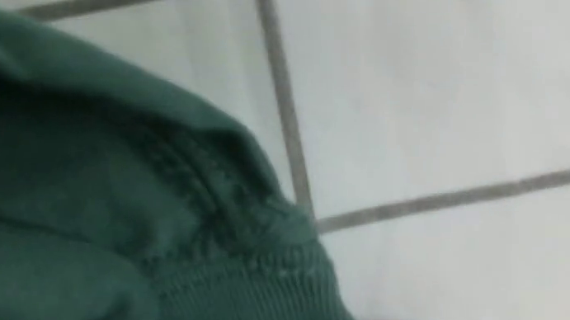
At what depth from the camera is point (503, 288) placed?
120mm

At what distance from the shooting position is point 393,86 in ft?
0.372

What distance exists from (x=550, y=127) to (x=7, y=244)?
0.081 m

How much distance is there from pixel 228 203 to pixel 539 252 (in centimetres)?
5.0

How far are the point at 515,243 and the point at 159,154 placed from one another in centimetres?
5.7

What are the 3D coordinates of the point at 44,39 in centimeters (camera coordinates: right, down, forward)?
(-3.2, -1.6, 9.9)

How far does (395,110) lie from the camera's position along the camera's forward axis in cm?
11.4

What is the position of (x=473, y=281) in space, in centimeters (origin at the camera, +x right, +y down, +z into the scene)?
(3.0, 1.9, 11.9)

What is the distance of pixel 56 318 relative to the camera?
98 mm

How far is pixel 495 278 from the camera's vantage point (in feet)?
0.392

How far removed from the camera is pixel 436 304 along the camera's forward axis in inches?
4.77

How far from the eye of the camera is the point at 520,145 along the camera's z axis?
4.56 inches

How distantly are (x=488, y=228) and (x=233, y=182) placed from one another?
0.135 ft

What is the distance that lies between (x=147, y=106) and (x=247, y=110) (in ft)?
0.057

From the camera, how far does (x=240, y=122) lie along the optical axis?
4.15 inches

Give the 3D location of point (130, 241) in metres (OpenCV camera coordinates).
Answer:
(-0.022, 0.012, 0.105)

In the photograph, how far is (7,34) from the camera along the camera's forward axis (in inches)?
3.86
